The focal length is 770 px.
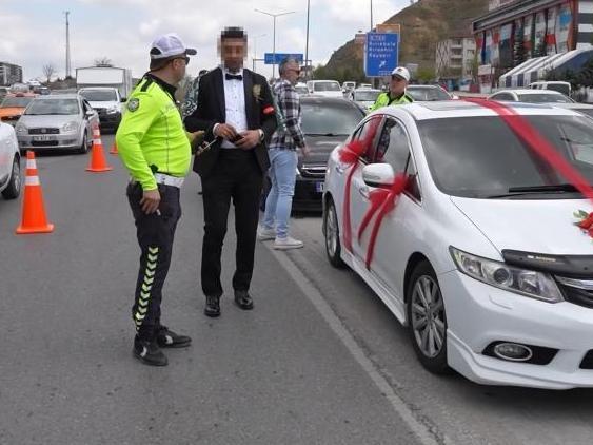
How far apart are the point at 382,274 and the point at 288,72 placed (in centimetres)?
349

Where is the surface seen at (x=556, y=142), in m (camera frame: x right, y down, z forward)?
(1.68, -0.51, 4.97)

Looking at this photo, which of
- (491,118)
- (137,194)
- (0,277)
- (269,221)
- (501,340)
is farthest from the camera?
(269,221)

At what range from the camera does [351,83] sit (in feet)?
247

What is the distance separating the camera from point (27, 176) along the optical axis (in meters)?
8.97

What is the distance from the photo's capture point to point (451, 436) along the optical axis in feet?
11.7

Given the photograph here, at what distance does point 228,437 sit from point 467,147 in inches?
96.2

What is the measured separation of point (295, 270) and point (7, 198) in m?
6.27

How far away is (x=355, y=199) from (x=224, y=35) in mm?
1601

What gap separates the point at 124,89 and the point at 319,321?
3130 cm

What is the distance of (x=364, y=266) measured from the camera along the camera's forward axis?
18.5 ft

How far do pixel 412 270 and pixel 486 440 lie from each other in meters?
1.25

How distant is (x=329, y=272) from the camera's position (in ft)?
22.6

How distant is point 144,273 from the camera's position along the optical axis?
4.47m

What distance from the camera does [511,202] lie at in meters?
4.25

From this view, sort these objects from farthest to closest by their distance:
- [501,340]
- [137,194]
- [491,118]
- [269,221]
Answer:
[269,221], [491,118], [137,194], [501,340]

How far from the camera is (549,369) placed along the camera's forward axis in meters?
3.63

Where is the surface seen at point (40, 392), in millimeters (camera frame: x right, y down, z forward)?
(-1368, 909, 4093)

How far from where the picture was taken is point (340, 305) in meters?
5.82

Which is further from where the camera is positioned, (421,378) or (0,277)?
(0,277)

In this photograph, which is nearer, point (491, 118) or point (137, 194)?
point (137, 194)

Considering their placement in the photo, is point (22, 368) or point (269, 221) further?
point (269, 221)

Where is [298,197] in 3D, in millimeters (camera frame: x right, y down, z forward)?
(27, -317, 9820)
